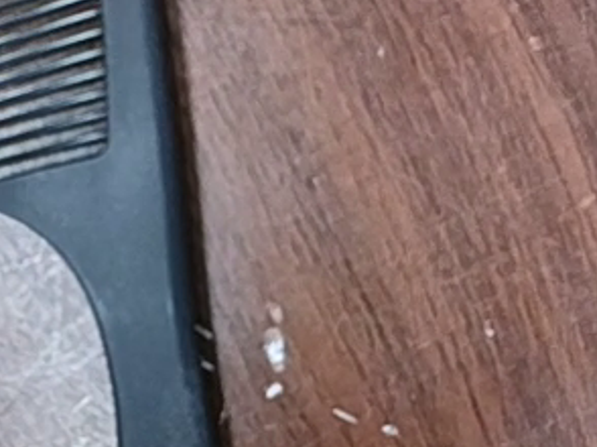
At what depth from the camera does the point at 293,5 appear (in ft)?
0.244

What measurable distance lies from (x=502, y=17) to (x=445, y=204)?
0.073 ft

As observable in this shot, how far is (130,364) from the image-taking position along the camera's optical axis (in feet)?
0.258

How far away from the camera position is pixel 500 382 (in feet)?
0.260

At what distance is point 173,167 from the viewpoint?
76mm

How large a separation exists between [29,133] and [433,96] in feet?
0.152

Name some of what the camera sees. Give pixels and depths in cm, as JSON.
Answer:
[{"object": "table", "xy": [518, 232], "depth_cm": 7.7}, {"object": "comb", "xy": [122, 232], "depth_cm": 7.6}]

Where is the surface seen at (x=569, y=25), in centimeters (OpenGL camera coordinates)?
(3.1, 2.3, -7.3)

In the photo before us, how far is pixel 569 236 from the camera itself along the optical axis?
0.077m

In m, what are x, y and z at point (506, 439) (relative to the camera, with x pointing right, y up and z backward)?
(0.026, -0.026, -0.080)

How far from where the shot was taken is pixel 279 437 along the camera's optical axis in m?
0.081

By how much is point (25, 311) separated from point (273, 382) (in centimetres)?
3.2

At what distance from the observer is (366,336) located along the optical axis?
0.079 metres

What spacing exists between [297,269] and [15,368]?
3.8cm

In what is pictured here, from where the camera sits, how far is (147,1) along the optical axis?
0.240 feet
